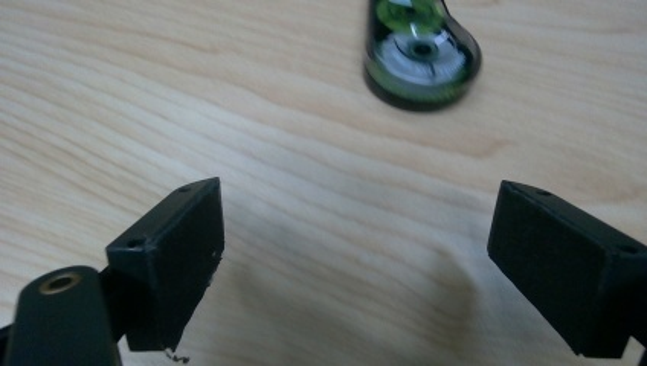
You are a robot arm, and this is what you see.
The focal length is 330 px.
* **the green correction-tape dispenser depth:** 0.14 metres.
